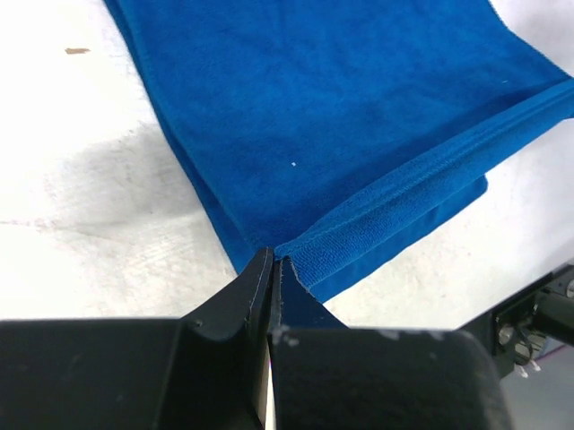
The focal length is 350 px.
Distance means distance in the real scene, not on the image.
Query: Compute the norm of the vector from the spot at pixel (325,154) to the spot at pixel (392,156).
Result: 5.3 cm
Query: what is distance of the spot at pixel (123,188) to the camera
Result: 22.7 cm
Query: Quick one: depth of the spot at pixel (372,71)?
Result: 28.2 cm
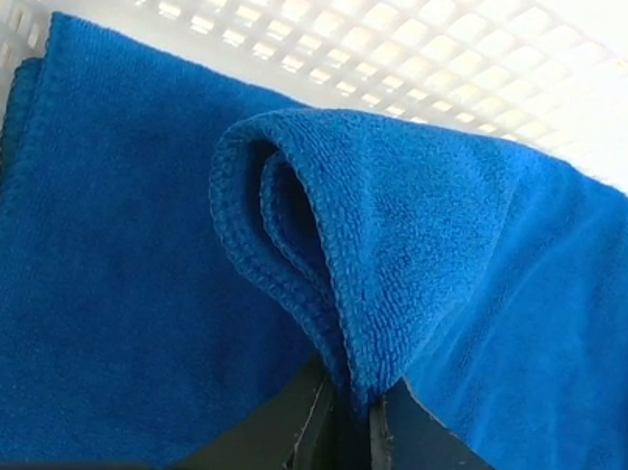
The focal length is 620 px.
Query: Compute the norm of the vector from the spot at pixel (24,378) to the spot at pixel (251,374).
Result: 6.9 cm
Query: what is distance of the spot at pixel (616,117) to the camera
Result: 20.0 cm
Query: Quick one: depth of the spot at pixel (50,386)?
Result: 19.1 cm
